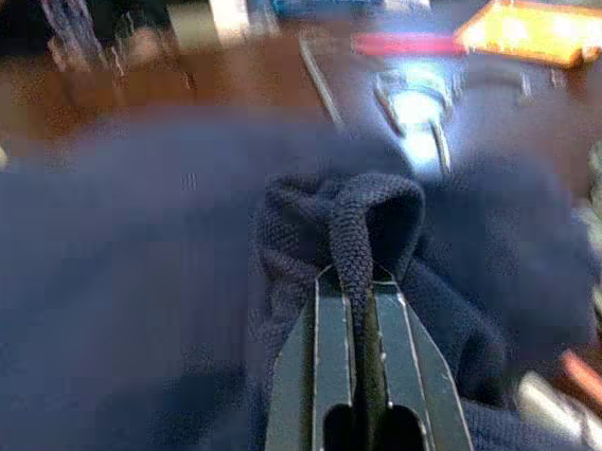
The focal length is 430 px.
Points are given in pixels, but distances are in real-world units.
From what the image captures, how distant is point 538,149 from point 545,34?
0.753 feet

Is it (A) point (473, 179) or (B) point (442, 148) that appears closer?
(A) point (473, 179)

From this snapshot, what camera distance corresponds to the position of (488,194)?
11.5cm

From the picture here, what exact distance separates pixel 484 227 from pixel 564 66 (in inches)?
17.55

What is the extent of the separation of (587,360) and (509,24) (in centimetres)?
46.2

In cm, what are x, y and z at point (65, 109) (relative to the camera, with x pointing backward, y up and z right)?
(-51.6, 13.6, -27.6)

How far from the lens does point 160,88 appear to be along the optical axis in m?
0.521

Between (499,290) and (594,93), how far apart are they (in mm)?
408

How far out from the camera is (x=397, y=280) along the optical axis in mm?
101

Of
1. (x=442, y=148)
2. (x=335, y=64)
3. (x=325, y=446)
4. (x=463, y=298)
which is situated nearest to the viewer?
(x=325, y=446)

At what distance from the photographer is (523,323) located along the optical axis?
10.5 centimetres

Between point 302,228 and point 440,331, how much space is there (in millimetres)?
41

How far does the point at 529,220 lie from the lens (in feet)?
0.369

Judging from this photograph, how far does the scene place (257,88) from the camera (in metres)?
0.492

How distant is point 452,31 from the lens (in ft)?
1.782

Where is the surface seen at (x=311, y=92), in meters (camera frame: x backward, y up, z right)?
(-0.472, 0.145, 0.010)

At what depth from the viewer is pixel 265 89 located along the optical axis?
48.8cm

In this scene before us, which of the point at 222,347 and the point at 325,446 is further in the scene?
the point at 222,347

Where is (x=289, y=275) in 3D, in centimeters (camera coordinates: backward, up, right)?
(-10.5, -1.2, -0.3)

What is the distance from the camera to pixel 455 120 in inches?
15.87

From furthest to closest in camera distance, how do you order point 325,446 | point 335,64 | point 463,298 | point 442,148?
1. point 335,64
2. point 442,148
3. point 463,298
4. point 325,446

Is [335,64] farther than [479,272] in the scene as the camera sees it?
Yes

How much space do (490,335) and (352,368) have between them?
0.049m
